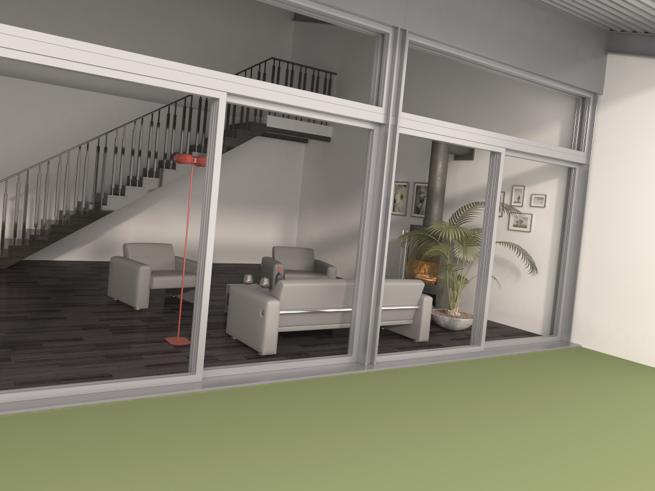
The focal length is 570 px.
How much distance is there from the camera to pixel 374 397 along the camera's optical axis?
14.4 feet

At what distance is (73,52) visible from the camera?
362cm

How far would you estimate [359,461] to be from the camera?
10.8 feet

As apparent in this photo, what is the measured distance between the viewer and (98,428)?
11.1 feet

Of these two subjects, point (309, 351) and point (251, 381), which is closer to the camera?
point (251, 381)

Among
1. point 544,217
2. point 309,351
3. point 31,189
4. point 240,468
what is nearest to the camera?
point 240,468

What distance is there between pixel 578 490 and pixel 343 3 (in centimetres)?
385

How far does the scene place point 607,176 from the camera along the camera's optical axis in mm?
6766

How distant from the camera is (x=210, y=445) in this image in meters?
3.30

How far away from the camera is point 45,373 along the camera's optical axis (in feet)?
13.9

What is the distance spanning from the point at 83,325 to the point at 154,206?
5.30m

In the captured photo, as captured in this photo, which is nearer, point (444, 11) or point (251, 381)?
point (251, 381)

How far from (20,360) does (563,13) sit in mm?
6374

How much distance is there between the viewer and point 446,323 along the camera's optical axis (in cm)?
705

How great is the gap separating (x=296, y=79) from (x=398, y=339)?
8.15 m

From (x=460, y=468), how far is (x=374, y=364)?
1.93 meters

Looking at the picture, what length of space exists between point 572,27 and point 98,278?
7.21m

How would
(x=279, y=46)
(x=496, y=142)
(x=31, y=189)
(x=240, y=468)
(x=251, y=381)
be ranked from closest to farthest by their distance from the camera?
(x=240, y=468) → (x=251, y=381) → (x=496, y=142) → (x=31, y=189) → (x=279, y=46)

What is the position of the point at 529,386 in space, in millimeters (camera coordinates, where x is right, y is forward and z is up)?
(1803, 5065, -1456)

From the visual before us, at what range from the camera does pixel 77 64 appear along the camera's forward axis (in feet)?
12.0

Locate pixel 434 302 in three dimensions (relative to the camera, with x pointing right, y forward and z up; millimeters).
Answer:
(1608, 8558, -1196)

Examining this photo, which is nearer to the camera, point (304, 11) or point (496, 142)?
point (304, 11)

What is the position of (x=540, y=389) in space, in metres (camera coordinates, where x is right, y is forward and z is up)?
(1.89, 5.02, -1.47)
